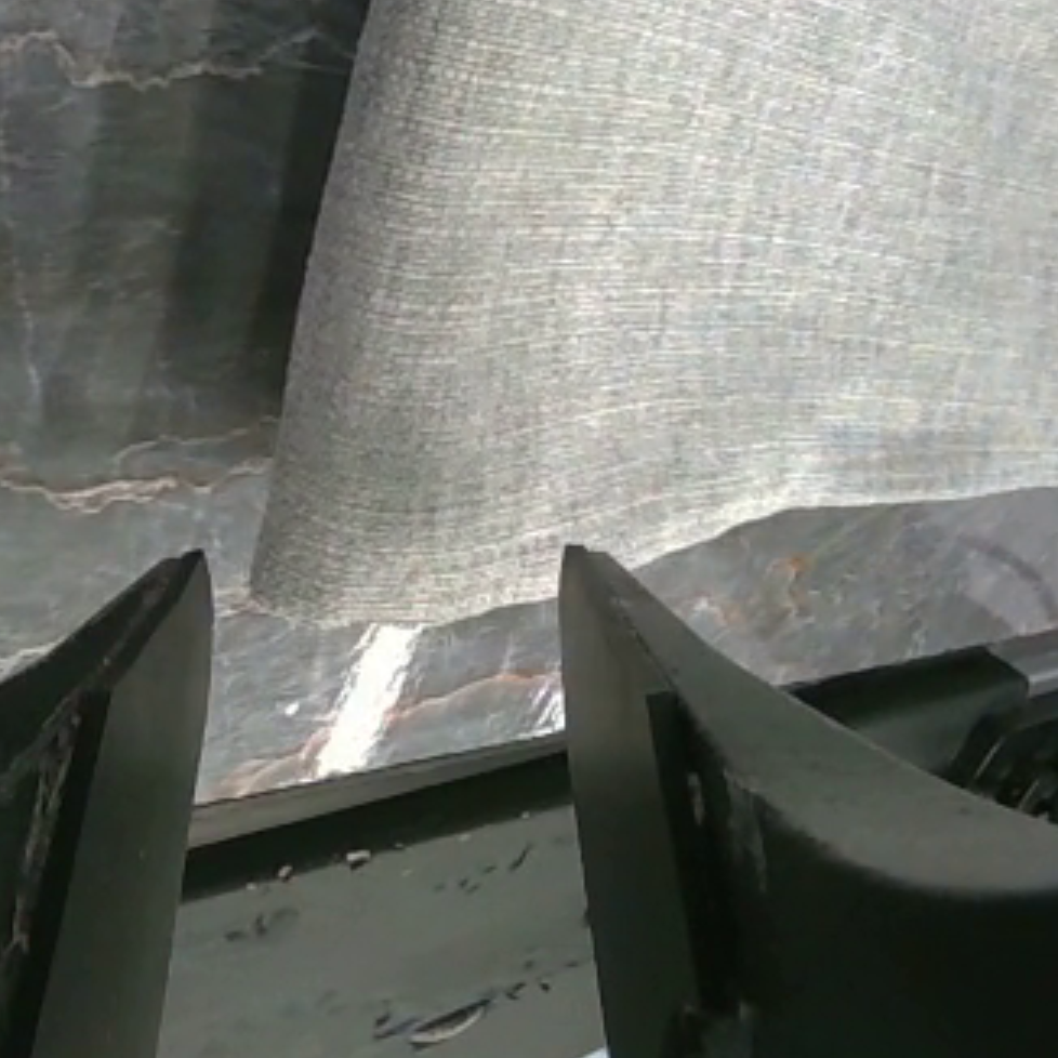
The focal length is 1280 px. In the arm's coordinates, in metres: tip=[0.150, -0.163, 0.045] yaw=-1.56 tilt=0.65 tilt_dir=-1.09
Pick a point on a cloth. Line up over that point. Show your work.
Cloth: pixel (819, 137)
Where the gripper would land: (282, 487)
Error right in the picture ≈ 0.098 m
Error up in the picture ≈ 0.025 m
Picture right, in the arm's axes = (cos(yaw), sin(yaw)) = (cos(-1.56), sin(-1.56)) = (0.011, -1.000)
Picture up, in the arm's axes = (-sin(yaw), cos(yaw)) = (1.000, 0.011)
Move = error right × picture right + error up × picture up = 0.098 × (0.011, -1.000) + 0.025 × (1.000, 0.011) = (0.026, -0.098) m
Goal = tip + move = (0.150, -0.163) + (0.026, -0.098) = (0.176, -0.261) m
Distance to move = √(0.026² + (-0.098)²) = 0.101 m
Already lined up (within 0.02 m)? 0.101 ≥ 0.02, so no
